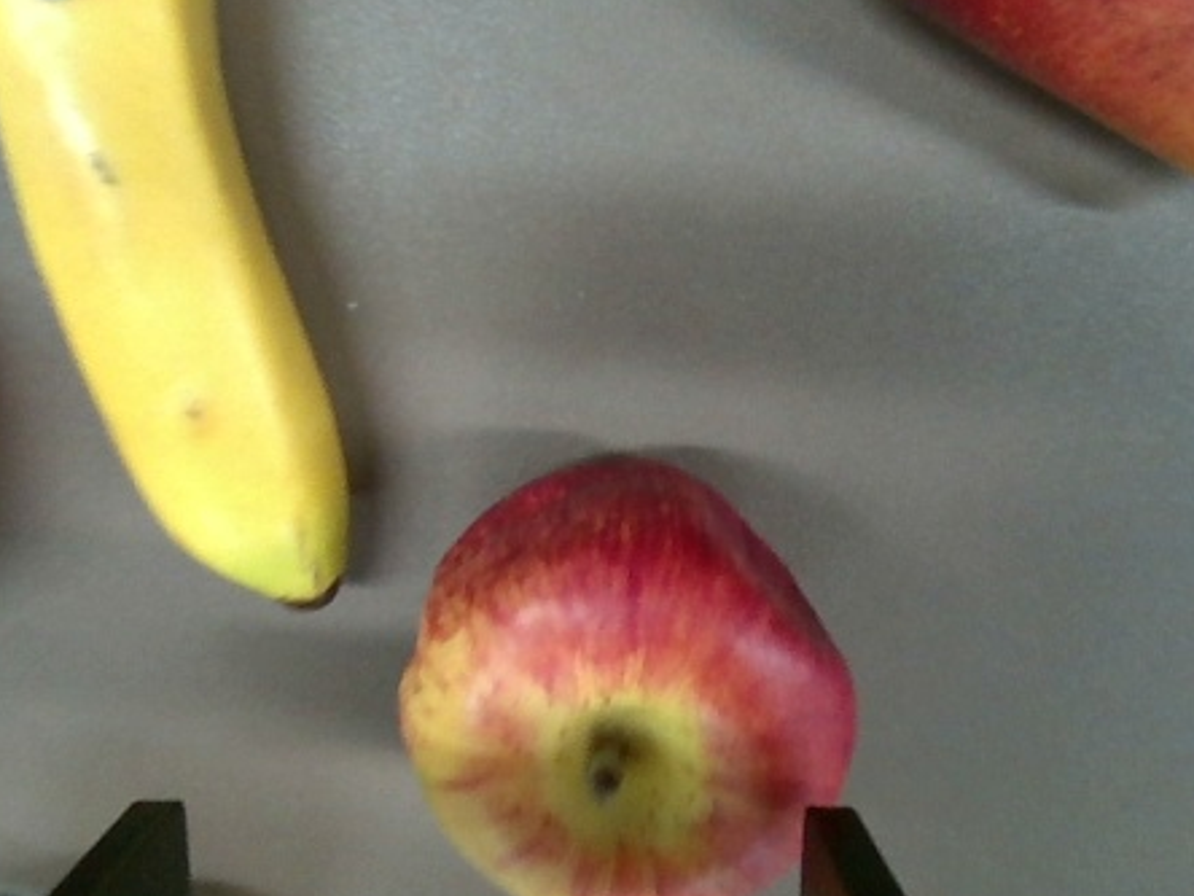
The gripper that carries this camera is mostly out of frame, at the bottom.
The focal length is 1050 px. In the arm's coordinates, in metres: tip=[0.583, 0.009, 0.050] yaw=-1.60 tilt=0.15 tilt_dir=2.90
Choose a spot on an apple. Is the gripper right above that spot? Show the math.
Apple: pixel (627, 700)
Where the gripper would land: (494, 863)
Error right in the image ≈ 0.020 m
Error up in the image ≈ 0.034 m
Image right, in the arm's axes = (cos(yaw), sin(yaw)) = (cos(-1.60), sin(-1.60)) = (-0.029, -1.000)
Image up, in the arm's axes = (-sin(yaw), cos(yaw)) = (1.000, -0.029)
Move = error right × image right + error up × image up = 0.020 × (-0.029, -1.000) + 0.034 × (1.000, -0.029) = (0.033, -0.021) m
Target = tip + move = (0.583, 0.009) + (0.033, -0.021) = (0.616, -0.012) m
Length of the move = √(0.033² + (-0.021)²) = 0.039 m
Lined up (within 0.02 m)? 0.039 ≥ 0.02, so no
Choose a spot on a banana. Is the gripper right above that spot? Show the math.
Banana: pixel (146, 219)
Where the gripper would land: (494, 863)
Error right in the image ≈ -0.050 m
Error up in the image ≈ 0.100 m
Image right, in the arm's axes = (cos(yaw), sin(yaw)) = (cos(-1.60), sin(-1.60)) = (-0.029, -1.000)
Image up, in the arm's axes = (-sin(yaw), cos(yaw)) = (1.000, -0.029)
Move = error right × image right + error up × image up = -0.050 × (-0.029, -1.000) + 0.100 × (1.000, -0.029) = (0.101, 0.047) m
Target = tip + move = (0.583, 0.009) + (0.101, 0.047) = (0.684, 0.056) m
Length of the move = √(0.101² + 0.047²) = 0.111 m
Lined up (within 0.02 m)? 0.111 ≥ 0.02, so no
